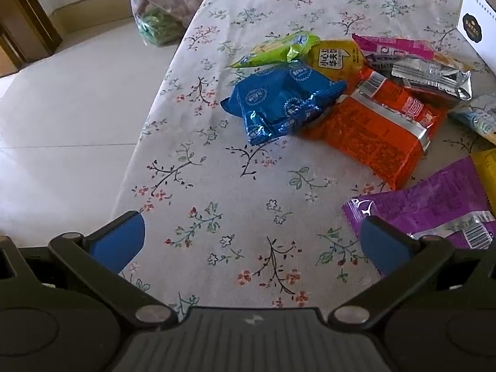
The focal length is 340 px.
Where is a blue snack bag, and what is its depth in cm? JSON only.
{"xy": [281, 98], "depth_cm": 26.3}
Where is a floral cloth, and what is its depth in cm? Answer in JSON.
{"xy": [245, 224], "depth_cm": 25.2}
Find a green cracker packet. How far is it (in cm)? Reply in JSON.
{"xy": [273, 51], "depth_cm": 31.3}
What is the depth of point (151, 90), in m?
0.806
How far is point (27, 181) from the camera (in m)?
0.717
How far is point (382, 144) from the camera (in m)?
0.243
